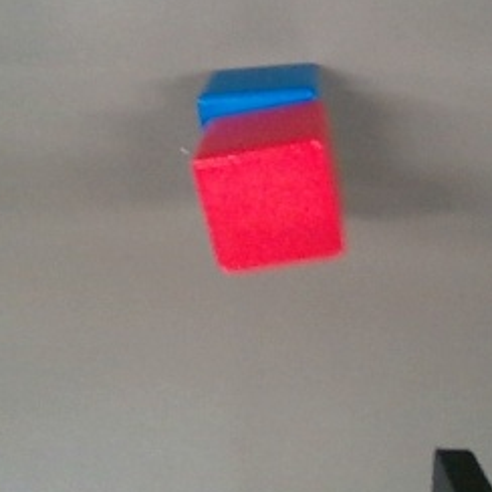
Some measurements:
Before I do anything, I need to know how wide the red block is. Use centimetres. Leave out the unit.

4.9

